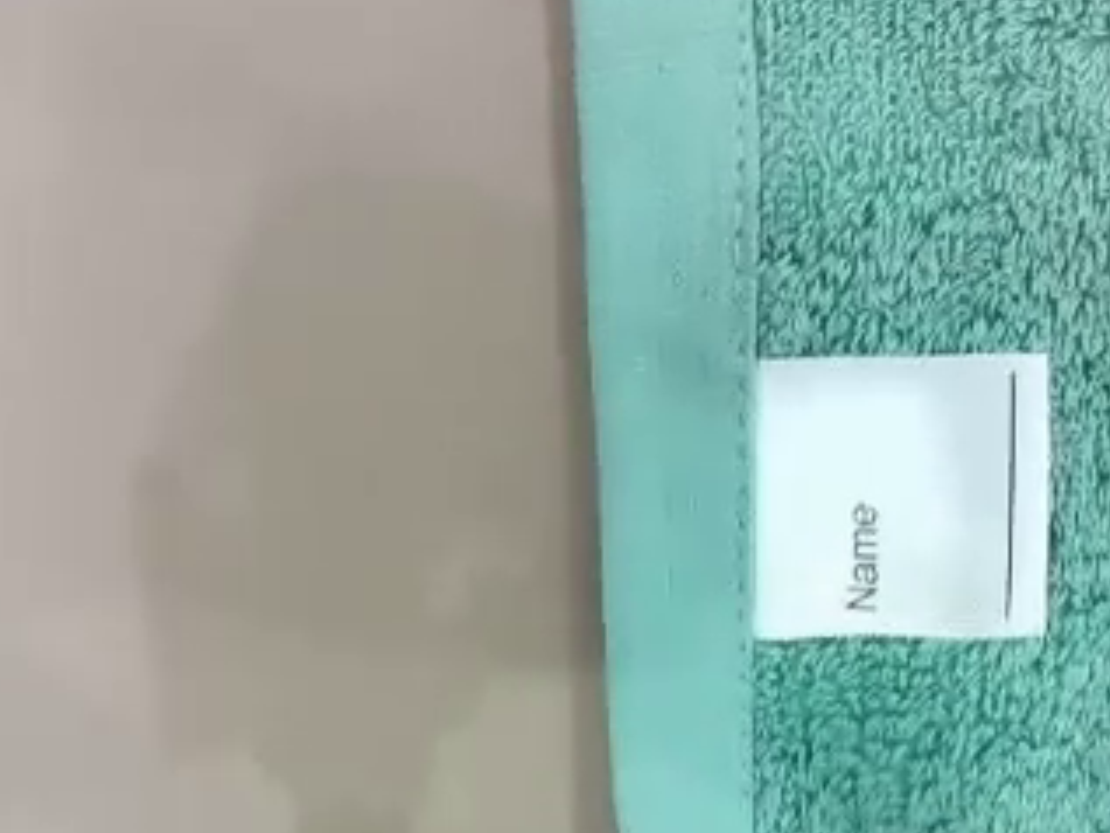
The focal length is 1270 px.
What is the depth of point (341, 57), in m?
0.12
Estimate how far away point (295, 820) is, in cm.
14.7
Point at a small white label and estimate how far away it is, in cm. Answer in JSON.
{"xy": [898, 463], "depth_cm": 13.7}
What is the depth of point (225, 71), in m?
0.12
